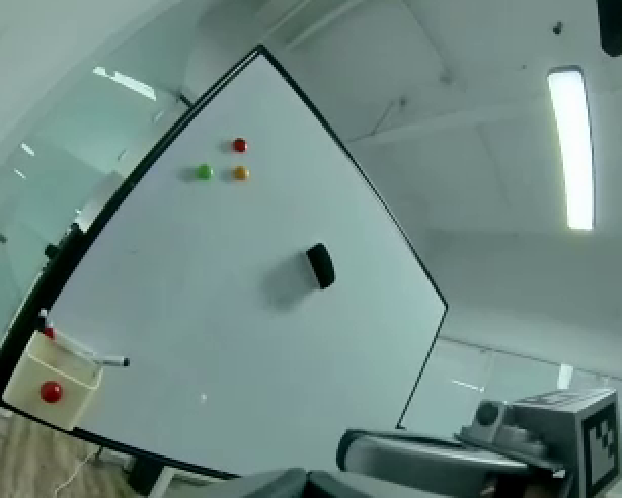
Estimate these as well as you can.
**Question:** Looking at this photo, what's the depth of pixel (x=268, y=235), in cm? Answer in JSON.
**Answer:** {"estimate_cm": 67.5}

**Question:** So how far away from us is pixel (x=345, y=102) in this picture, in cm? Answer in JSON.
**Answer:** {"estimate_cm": 305.9}

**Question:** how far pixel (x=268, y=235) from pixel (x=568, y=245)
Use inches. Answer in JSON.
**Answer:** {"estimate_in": 149.3}

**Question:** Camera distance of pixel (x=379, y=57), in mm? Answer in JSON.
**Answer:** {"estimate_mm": 2531}

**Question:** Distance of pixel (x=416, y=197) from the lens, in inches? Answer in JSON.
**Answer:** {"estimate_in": 146.1}

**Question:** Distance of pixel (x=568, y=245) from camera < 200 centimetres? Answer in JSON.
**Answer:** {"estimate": false}

